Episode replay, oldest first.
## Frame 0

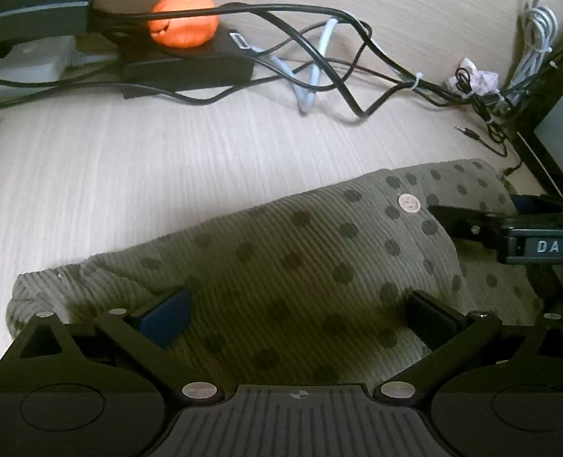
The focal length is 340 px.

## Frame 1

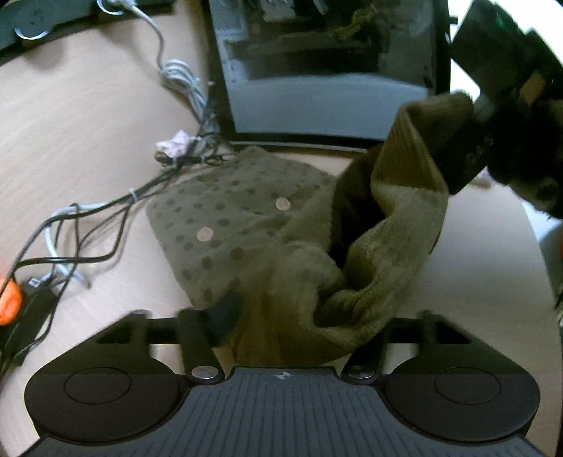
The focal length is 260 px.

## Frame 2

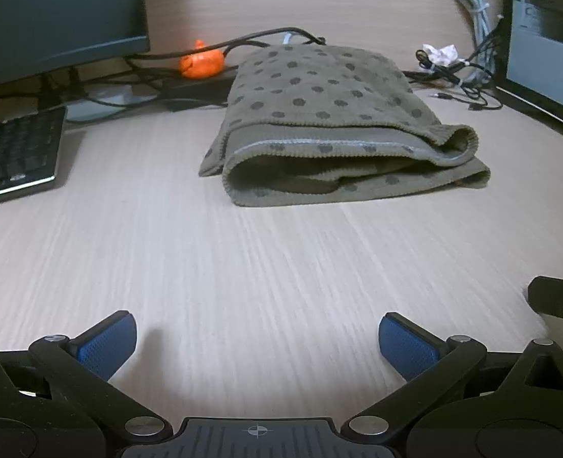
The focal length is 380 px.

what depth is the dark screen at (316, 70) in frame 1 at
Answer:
Roughly 0.313 metres.
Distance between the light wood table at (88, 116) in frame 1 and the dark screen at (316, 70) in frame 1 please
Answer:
Just about 0.320 metres.
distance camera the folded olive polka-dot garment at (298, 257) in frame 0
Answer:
The folded olive polka-dot garment at (298, 257) in frame 0 sits about 0.152 metres away.
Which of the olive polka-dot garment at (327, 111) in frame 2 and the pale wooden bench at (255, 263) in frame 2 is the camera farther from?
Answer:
It would be the olive polka-dot garment.
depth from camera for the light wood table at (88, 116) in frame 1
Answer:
Roughly 0.258 metres.
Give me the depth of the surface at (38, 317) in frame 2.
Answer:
About 0.163 metres from the camera.
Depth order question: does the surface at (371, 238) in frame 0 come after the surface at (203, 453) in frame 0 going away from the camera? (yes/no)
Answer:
Yes.
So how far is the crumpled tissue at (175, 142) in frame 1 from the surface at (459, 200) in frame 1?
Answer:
Estimated: 0.418 metres.
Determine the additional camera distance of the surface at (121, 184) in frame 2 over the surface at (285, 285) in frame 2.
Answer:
Approximately 0.091 metres.
